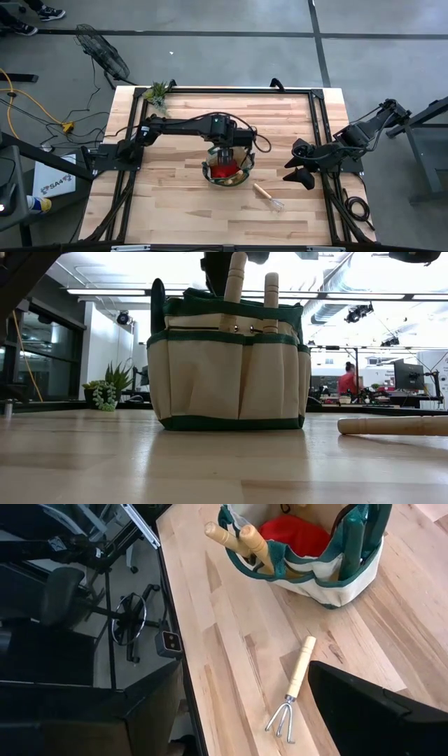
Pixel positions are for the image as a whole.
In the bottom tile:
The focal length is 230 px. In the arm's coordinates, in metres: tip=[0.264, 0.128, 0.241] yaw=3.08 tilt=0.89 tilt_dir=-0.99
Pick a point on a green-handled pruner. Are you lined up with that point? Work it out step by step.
Green-handled pruner: pixel (354, 539)
Where the gripper would land, going straight down: (350, 691)
Error right in the image ≈ 0.048 m
Error up in the image ≈ 0.118 m
Image right, in the arm's axes = (cos(yaw), sin(yaw)) = (cos(3.08), sin(3.08)) = (-0.998, 0.062)
Image up, in the arm's axes = (-sin(yaw), cos(yaw)) = (-0.062, -0.998)
Move = error right × image right + error up × image up = 0.048 × (-0.998, 0.062) + 0.118 × (-0.062, -0.998) = (-0.055, -0.115) m
New position = tip + move = (0.264, 0.128) + (-0.055, -0.115) = (0.209, 0.013) m
Length of the move = √((-0.055)² + (-0.115)²) = 0.127 m
Lined up (within 0.02 m)? 0.127 ≥ 0.02, so no
